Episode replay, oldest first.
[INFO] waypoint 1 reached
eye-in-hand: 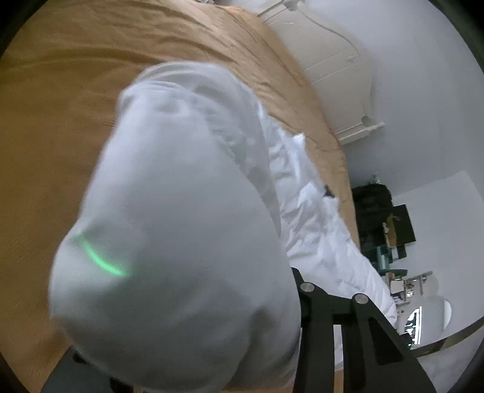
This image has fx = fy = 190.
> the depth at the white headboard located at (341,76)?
Approximately 1.17 metres.
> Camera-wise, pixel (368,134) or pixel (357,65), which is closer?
Pixel (357,65).
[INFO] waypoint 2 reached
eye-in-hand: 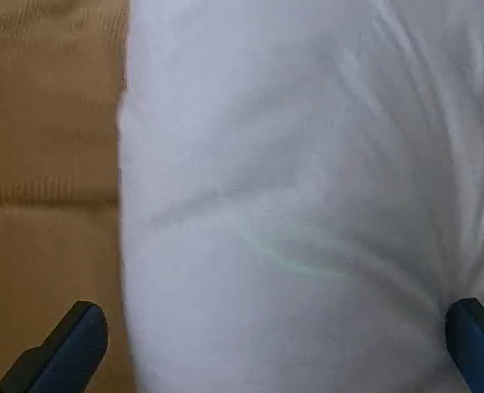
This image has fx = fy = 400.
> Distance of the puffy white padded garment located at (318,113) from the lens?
Approximately 0.10 metres.
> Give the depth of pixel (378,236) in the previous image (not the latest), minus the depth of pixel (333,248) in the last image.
1.35 metres.
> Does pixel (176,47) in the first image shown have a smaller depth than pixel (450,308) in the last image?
No.
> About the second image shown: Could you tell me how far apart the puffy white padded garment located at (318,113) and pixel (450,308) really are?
Approximately 0.06 metres.
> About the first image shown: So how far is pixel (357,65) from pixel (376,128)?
Approximately 0.66 metres.
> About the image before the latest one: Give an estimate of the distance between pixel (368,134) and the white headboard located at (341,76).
Approximately 0.65 metres.
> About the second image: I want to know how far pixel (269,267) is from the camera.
Approximately 0.09 metres.
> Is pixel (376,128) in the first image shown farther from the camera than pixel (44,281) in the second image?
Yes.
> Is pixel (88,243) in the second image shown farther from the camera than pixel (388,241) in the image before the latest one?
No.
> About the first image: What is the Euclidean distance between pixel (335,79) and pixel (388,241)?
Approximately 1.59 metres.
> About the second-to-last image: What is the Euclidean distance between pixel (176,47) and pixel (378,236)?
Approximately 1.98 metres.
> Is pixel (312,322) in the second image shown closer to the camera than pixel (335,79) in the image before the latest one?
Yes.
